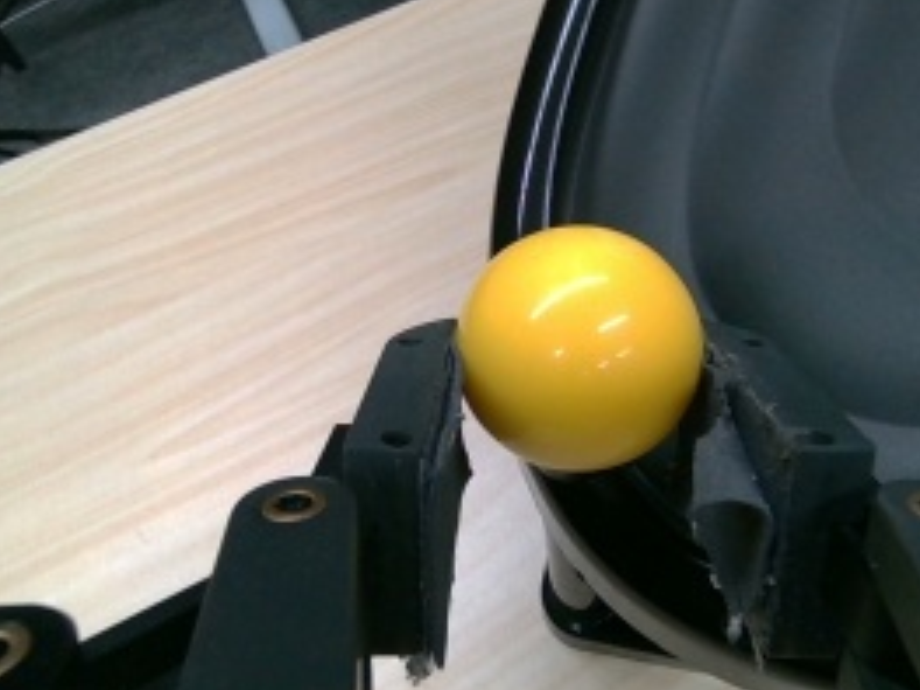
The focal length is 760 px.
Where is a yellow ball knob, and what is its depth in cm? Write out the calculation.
Location: (578, 320)
Endpoints: (525, 458), (634, 238)
Apparent size = √((634 - 525)² + (458 - 238)²) = 246 px
Real size ≈ 3.1 cm
Depth = focal length · real size / apparent size = 760 · 3.1 / 246 = 9.6 cm
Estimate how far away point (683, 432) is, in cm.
10.4
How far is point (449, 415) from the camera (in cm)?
8.8
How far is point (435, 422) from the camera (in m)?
0.083
